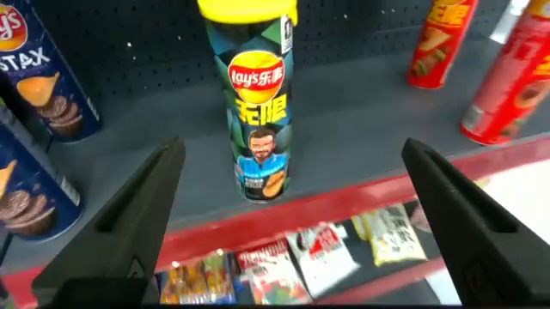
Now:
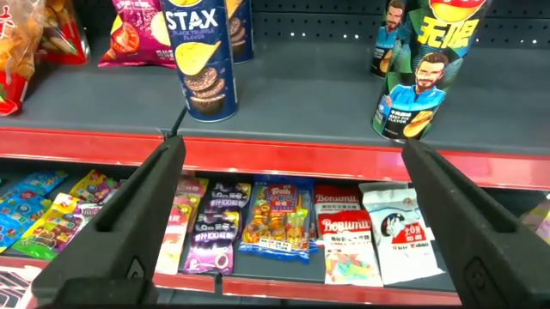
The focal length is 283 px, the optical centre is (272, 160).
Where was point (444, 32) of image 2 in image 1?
[257, 112]
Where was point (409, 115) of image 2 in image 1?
[261, 181]
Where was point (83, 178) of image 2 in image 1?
out of view
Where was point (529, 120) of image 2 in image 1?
[375, 139]
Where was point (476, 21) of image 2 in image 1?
[283, 96]
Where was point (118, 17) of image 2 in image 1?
out of view
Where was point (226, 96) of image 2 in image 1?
[57, 207]
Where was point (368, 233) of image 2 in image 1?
[286, 253]
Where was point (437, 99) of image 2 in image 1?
[281, 161]
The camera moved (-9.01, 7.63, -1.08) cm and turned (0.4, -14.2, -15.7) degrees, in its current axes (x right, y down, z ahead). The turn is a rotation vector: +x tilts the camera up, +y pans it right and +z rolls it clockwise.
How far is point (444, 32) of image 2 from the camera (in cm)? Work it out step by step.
Same point in image 1: (257, 112)
Lens distortion: small
Corrected for the turn = (257, 112) rotated by (-0.4, 14.2, 15.7) degrees = (341, 120)
Disparity in x = 341 - 444 = -103 px
Pixels from centre = 341 - 272 = 69 px
Depth = (focal length * move right - pixels from centre * move ahead) / disparity = (283 * (-9.01) - 69 * (-1.08)) / (-103) = (-2549.83 - (-74.52)) / (-103) = -2475.31 / (-103) = 24.0 cm
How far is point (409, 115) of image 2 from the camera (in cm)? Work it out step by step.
Same point in image 1: (261, 181)
Lens distortion: small
Corrected for the turn = (261, 181) rotated by (-0.4, 14.2, 15.7) degrees = (325, 189)
Disparity in x = 325 - 409 = -84 px
Pixels from centre = 325 - 272 = 53 px
Depth = (focal length * move right - pixels from centre * move ahead) / disparity = (283 * (-9.01) - 53 * (-1.08)) / (-84) = (-2549.83 - (-57.24)) / (-84) = -2492.59 / (-84) = 29.7 cm
